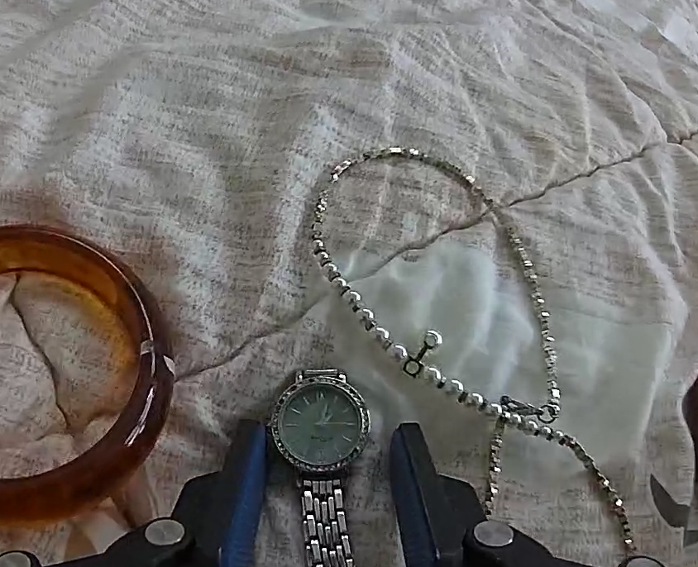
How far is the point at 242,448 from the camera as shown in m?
0.097

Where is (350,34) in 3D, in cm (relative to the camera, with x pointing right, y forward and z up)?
(0.1, 18.1, 9.7)

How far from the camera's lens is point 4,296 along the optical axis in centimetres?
10.5

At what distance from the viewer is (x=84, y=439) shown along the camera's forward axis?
3.67 inches

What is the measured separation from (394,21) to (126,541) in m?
0.205

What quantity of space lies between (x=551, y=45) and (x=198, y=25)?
6.64 inches

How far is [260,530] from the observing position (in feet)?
0.315

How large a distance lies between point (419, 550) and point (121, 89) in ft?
0.506

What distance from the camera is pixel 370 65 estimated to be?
0.571 feet

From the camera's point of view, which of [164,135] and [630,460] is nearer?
[630,460]

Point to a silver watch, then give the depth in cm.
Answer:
[327, 478], 10.5 cm

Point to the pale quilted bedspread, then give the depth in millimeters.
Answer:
(233, 33), 169 millimeters

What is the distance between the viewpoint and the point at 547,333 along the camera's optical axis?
0.442 ft

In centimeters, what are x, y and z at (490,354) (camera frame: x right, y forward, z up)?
(3.7, 12.8, -1.8)

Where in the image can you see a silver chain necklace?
[448, 313]

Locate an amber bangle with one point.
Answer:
(18, 360)

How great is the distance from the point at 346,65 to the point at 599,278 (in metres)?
0.113

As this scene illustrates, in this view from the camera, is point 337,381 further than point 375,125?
No

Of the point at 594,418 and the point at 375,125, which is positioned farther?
the point at 375,125

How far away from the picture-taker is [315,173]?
0.144 meters

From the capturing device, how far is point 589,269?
15.0cm
